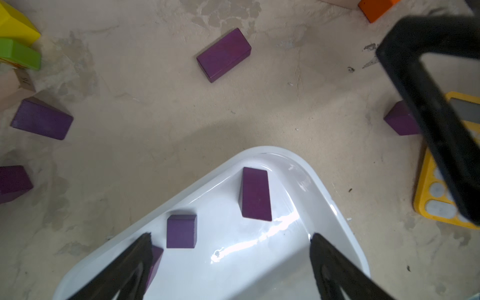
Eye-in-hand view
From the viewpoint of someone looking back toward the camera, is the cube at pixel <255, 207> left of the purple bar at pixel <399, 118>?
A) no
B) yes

A

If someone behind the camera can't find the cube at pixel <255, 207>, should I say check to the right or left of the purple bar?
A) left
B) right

A

